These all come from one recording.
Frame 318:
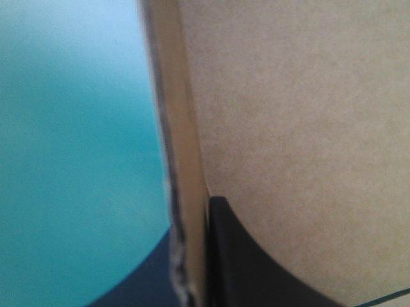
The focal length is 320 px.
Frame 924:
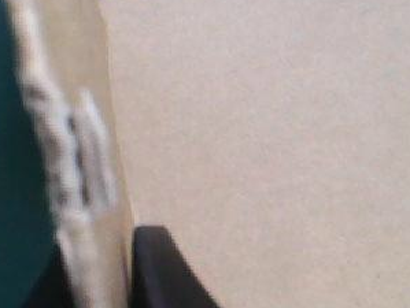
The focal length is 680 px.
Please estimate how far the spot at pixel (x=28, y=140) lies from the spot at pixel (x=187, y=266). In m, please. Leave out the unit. 0.084
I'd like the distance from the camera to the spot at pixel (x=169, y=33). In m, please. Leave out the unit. 0.173
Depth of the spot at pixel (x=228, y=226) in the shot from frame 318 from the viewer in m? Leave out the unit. 0.093
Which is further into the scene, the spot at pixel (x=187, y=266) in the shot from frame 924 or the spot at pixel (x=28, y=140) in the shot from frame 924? spot at pixel (x=28, y=140) in the shot from frame 924
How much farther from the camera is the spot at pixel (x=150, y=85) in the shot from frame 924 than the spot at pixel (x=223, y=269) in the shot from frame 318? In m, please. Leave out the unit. 0.103
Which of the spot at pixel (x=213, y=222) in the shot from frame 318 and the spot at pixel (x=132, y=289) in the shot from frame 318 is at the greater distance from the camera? spot at pixel (x=213, y=222) in the shot from frame 318
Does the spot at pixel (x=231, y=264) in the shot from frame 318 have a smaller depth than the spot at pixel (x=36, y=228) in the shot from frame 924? yes
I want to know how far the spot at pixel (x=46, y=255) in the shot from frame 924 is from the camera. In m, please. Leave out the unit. 0.181
